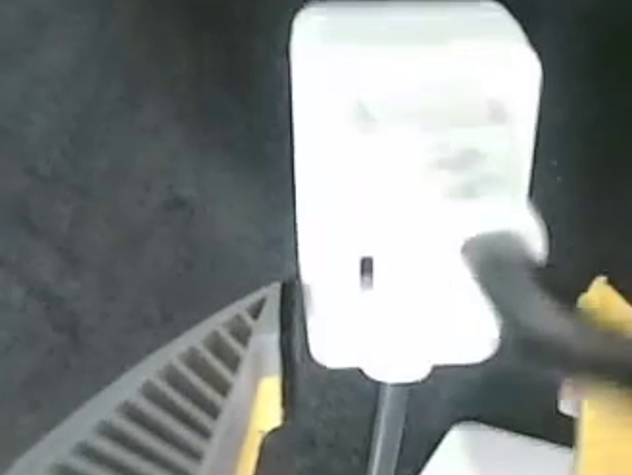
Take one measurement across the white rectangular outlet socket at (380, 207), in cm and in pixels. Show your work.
True size: about 2.9 cm
Opposite edges: (295, 210), (529, 203)
Apparent size = sqrt((529 - 295)^2 + (210 - 203)^2) = 234 px
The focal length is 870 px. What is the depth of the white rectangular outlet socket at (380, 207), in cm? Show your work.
Distance from the camera = focal length * true size / apparent size = 870 * 2.9 / 234 = 10.8 cm
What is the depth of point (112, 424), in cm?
9.6
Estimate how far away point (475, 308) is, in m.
0.113
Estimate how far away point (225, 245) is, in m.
0.135
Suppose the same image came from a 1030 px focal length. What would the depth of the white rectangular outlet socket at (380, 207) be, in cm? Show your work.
Distance from the camera = focal length * true size / apparent size = 1030 * 2.9 / 234 = 12.8 cm
